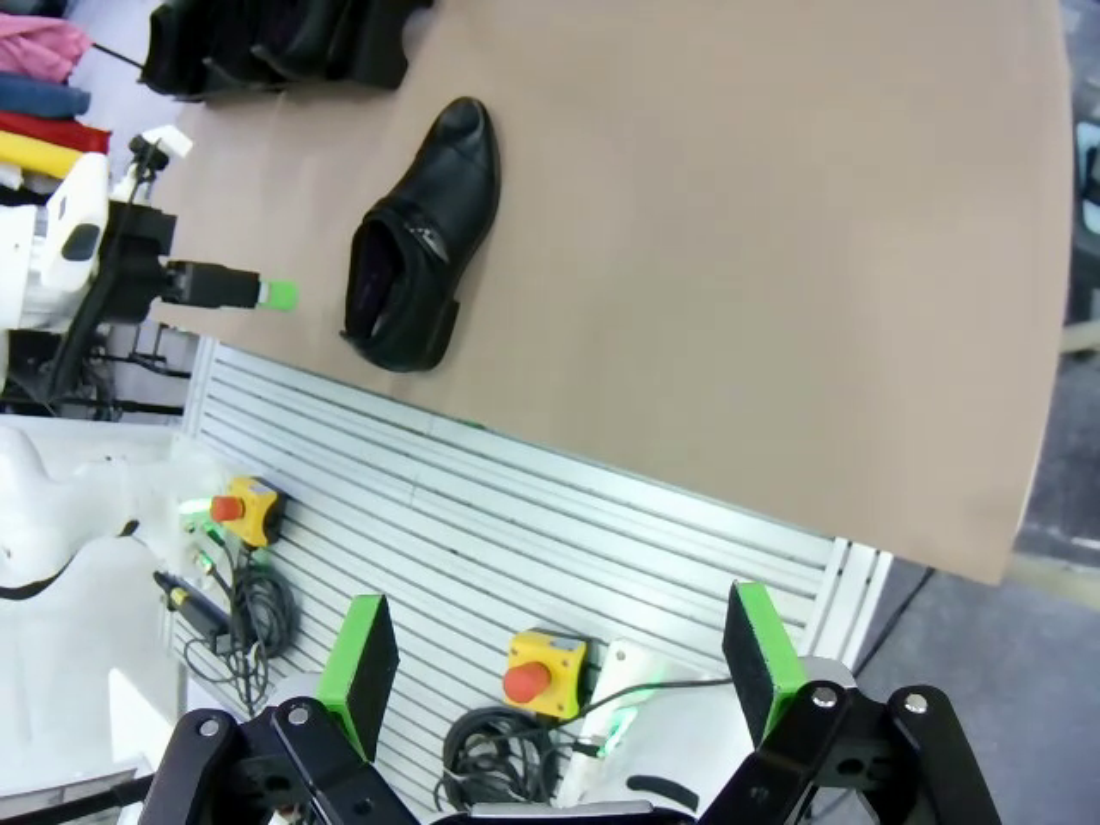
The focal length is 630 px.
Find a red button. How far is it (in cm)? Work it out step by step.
Position in the image: (525, 679)
Opposite edges: (504, 682), (549, 682)
Size in pixels = 549 - 504 = 45 px
Physical size ≈ 4.4 cm
Depth = focal length × physical size / size in pixels = 630 × 4.4 / 45 = 61.6 cm
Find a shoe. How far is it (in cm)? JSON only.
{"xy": [415, 244], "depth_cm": 50.0}
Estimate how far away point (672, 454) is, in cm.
48.3
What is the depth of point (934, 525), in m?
0.396
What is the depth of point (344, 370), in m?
0.628
